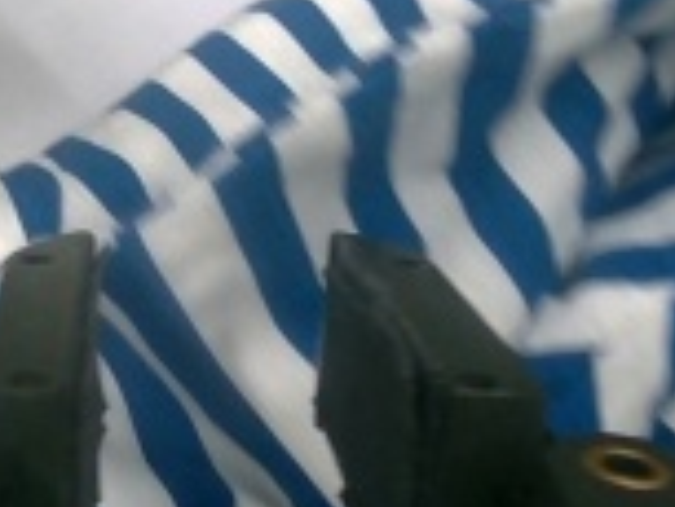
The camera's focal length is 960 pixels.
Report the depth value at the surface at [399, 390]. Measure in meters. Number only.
0.085
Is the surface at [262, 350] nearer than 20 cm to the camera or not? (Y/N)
Y
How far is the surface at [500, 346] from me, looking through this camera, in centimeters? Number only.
8.6
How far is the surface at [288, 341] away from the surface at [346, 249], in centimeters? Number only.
5.8
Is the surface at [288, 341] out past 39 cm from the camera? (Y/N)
N
